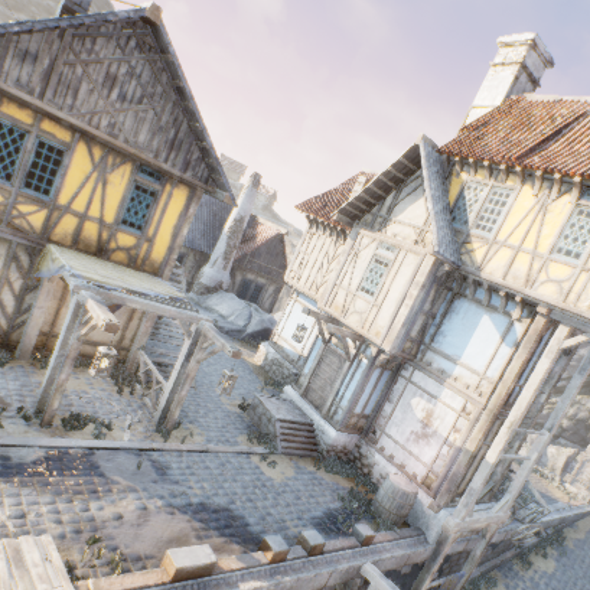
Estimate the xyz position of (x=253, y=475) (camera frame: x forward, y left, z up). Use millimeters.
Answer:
(11319, 1032, -4576)

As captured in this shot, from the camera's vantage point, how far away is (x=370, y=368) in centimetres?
1371

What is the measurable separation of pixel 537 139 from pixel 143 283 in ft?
36.3

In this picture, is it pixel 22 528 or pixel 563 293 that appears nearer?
pixel 22 528

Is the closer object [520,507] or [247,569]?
[247,569]

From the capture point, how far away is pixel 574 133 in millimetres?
12490

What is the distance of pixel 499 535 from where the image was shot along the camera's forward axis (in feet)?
45.8

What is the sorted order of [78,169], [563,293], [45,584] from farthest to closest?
1. [78,169]
2. [563,293]
3. [45,584]

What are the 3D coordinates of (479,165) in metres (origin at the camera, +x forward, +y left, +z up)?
(13.18, -5.29, 3.62)

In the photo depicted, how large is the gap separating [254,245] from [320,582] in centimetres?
2103

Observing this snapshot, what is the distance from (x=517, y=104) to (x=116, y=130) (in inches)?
466

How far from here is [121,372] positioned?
13.6 m

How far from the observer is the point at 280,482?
11.5 meters

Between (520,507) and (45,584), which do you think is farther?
(520,507)

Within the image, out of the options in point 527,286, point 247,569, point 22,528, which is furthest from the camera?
point 527,286

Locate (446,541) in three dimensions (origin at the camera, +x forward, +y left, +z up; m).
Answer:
(11.10, -3.97, -6.47)

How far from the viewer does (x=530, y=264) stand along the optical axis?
11.2 meters

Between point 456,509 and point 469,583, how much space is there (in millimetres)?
5226

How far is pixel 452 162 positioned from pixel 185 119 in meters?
7.59

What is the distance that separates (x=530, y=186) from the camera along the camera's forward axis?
11.9 m

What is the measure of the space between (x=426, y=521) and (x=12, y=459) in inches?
382

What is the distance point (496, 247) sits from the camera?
476 inches

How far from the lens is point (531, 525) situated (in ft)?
47.0
